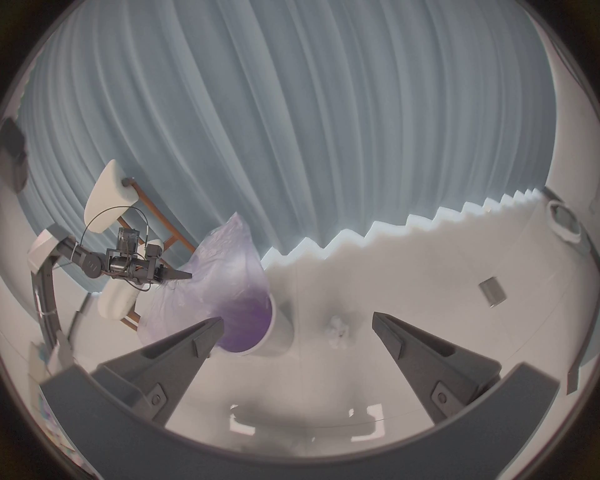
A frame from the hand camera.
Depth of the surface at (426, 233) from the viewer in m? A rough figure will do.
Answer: 0.66 metres.
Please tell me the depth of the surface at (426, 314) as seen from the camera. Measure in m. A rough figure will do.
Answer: 0.44 metres.
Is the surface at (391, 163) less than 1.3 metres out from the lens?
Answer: Yes.
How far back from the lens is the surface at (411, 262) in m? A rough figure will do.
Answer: 0.60 metres.
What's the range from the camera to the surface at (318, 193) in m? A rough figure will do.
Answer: 0.61 metres.
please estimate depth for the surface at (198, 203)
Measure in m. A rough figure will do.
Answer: 0.65 metres.
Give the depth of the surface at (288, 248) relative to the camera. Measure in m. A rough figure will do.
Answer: 0.79 metres.
